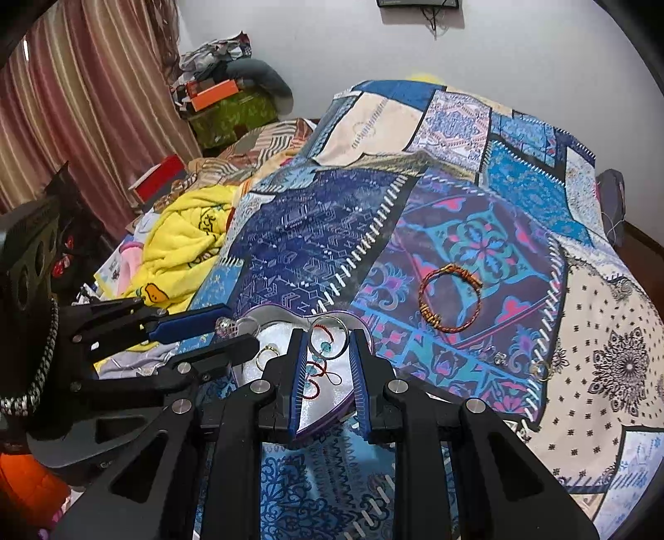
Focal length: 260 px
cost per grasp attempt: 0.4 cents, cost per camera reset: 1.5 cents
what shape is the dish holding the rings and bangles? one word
heart
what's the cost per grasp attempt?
0.4 cents
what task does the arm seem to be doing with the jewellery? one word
sorting
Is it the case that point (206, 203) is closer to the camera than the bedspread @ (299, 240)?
no
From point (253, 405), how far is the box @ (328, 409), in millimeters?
79mm
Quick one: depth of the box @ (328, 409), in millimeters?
135mm
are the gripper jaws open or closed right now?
partly open
